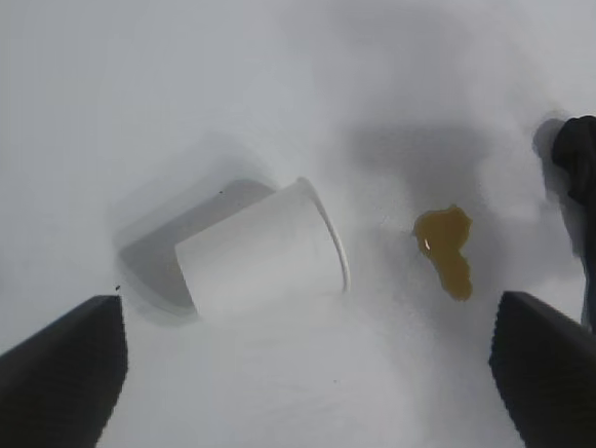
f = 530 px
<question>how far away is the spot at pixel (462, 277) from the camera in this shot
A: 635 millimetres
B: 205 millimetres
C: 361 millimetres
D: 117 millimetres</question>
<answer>C</answer>
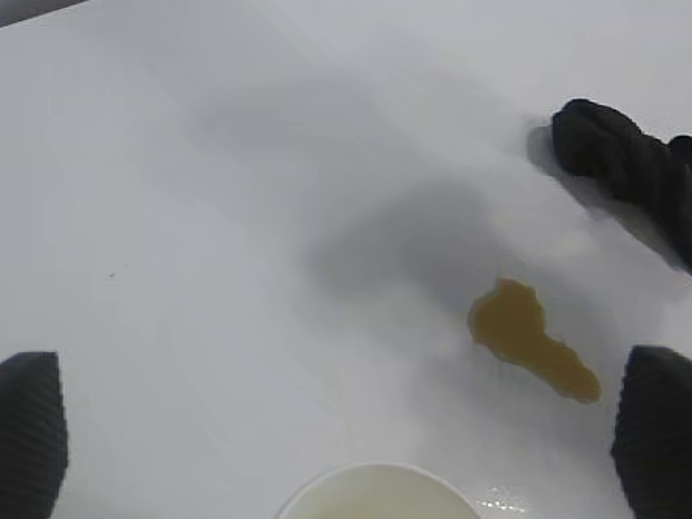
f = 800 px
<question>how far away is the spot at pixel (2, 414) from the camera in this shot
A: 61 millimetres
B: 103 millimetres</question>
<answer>B</answer>
